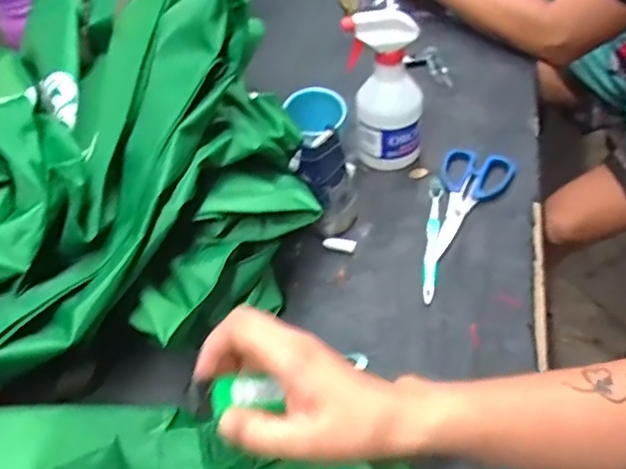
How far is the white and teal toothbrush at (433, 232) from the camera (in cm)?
59.9
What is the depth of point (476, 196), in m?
0.621
